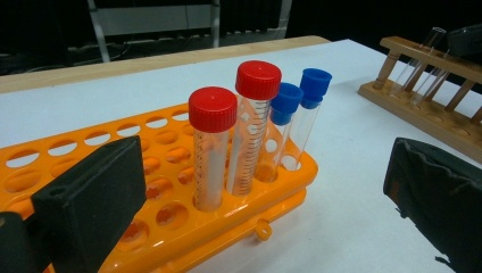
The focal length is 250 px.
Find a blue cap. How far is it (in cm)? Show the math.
Position in the image: (316, 77)
Opposite edges: (310, 108), (318, 70)
Apparent size = sqrt((318 - 310)^2 + (108 - 70)^2) = 39 px
Physical size: about 2.2 cm
Distance from the camera = focal length * physical size / apparent size = 250 * 2.2 / 39 = 14.1 cm
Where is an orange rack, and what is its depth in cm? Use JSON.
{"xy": [176, 236], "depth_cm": 13.2}
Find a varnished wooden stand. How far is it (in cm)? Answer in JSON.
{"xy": [456, 127], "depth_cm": 30.8}
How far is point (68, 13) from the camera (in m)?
1.622
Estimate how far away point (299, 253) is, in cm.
18.0
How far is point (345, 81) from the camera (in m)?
0.413
